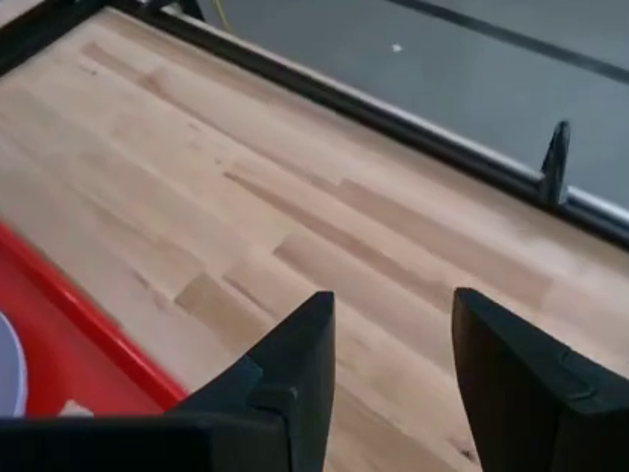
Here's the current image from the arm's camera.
- Check if the surface at [127, 301] is closer to camera than the surface at [439, 462]. True or false?
- false
- hey which is further back, the surface at [188, 433] or the surface at [109, 29]
- the surface at [109, 29]
- Is the surface at [118, 120] more in the foreground than the surface at [230, 322]? True or false?
- false
- Range to the surface at [513, 167]?
- ~47.5 cm
